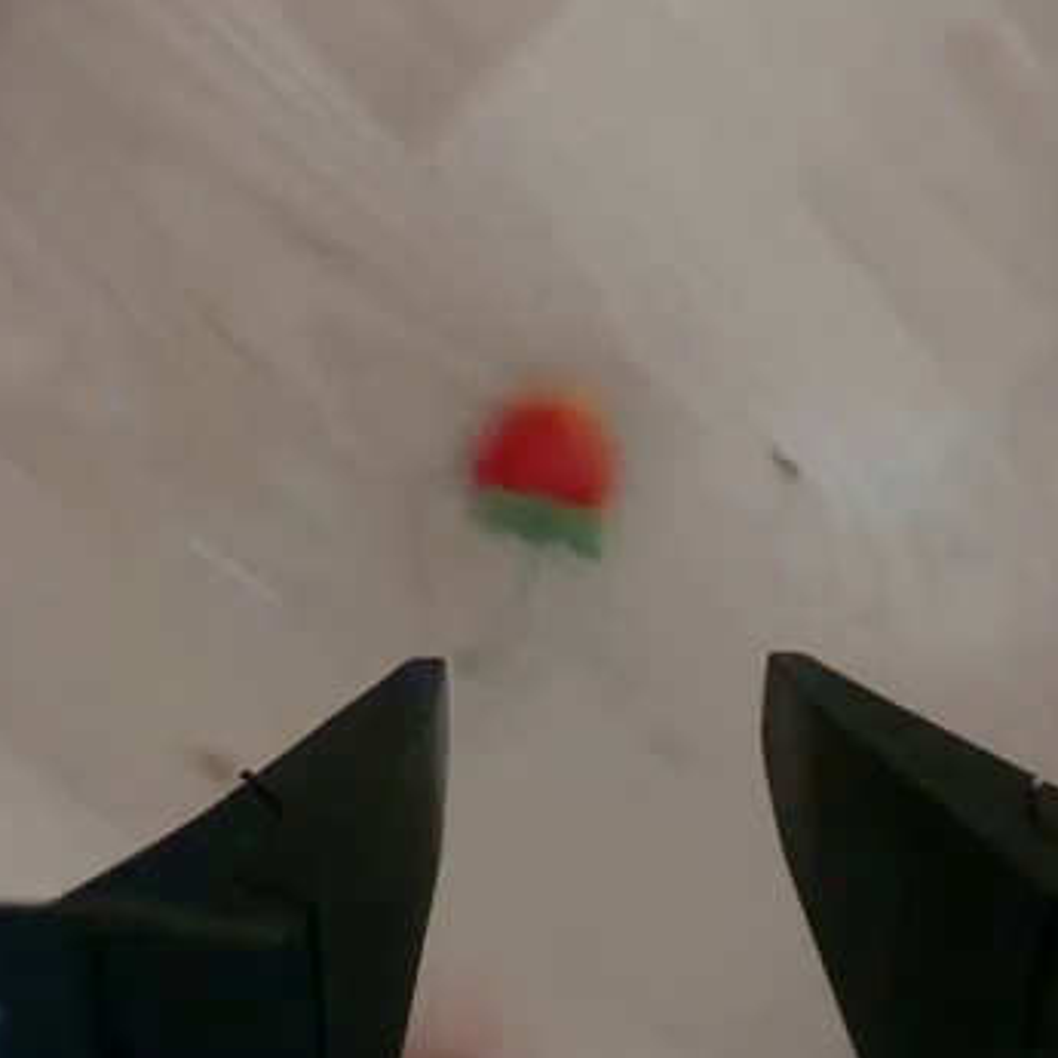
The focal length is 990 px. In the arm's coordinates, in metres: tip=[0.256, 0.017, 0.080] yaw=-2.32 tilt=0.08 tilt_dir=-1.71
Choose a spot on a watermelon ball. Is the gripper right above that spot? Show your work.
Watermelon ball: pixel (547, 458)
Where the gripper would land: (531, 487)
Gap right in the image ≈ 0.002 m
Gap up in the image ≈ 0.006 m
Image right, in the arm's axes = (cos(yaw), sin(yaw)) = (cos(-2.32), sin(-2.32)) = (-0.681, -0.732)
Image up, in the arm's axes = (-sin(yaw), cos(yaw)) = (0.732, -0.681)
Move = gap right × image right + gap up × image up = 0.002 × (-0.681, -0.732) + 0.006 × (0.732, -0.681) = (0.003, -0.006) m
Goal = tip + move = (0.256, 0.017) + (0.003, -0.006) = (0.259, 0.011) m
Distance to move = √(0.003² + (-0.006)²) = 0.007 m
Lined up (within 0.02 m)? 0.007 < 0.02, so yes
